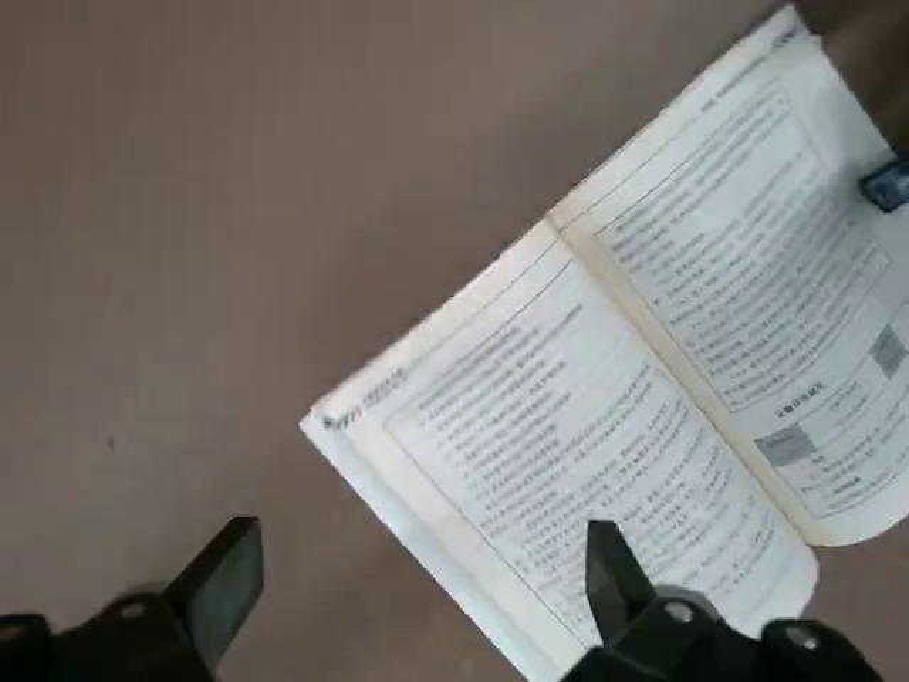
The TCP must translate sideways to align with the book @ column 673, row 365, by 117 millimetres to the right.
